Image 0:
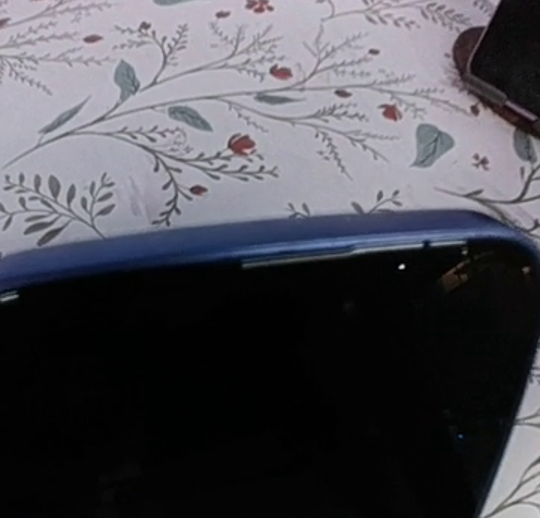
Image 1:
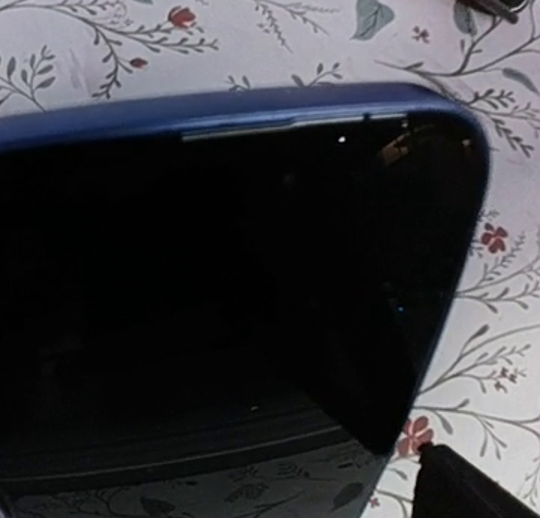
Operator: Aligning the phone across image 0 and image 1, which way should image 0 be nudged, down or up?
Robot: up
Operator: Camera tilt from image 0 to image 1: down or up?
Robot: down
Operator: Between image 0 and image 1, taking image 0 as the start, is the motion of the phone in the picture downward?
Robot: no
